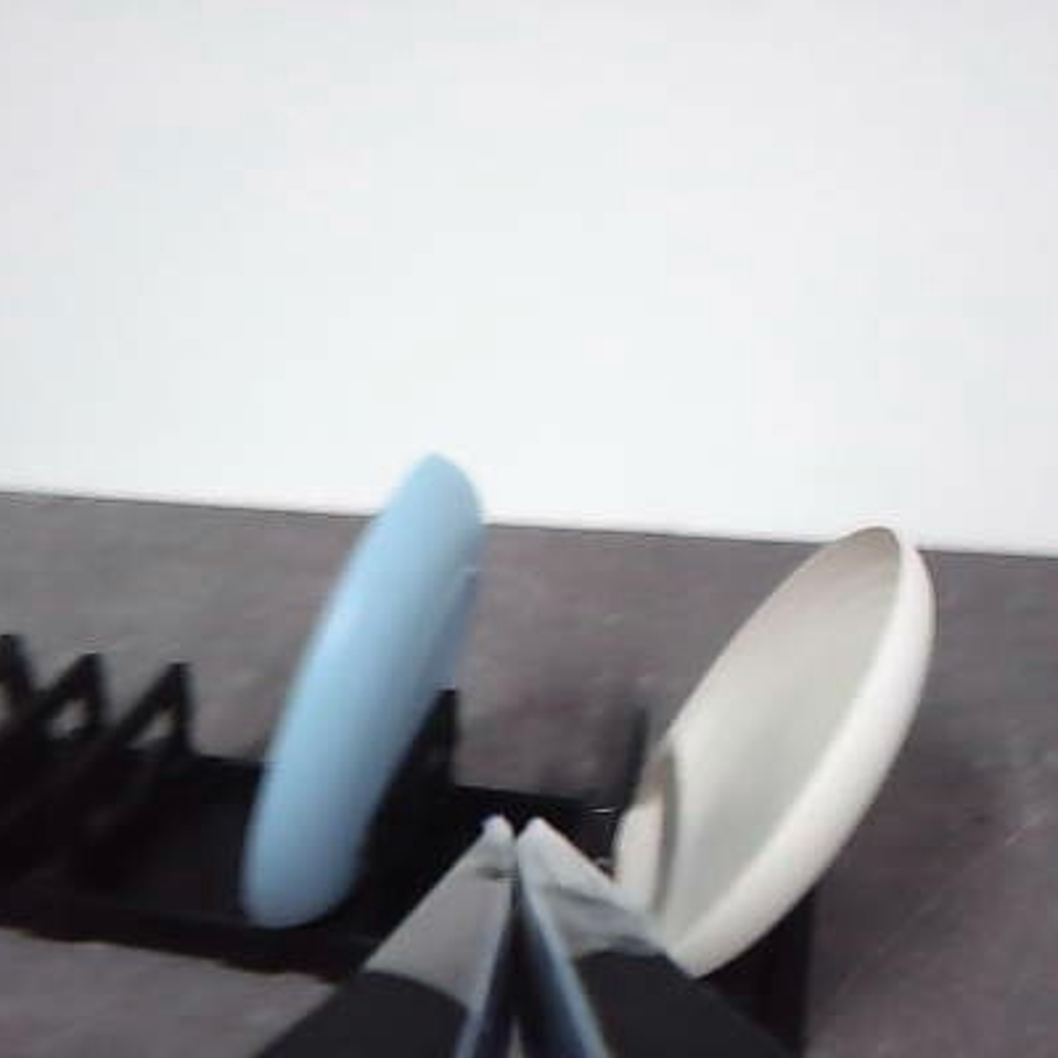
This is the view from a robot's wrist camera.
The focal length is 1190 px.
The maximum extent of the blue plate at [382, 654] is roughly 18.2 cm.
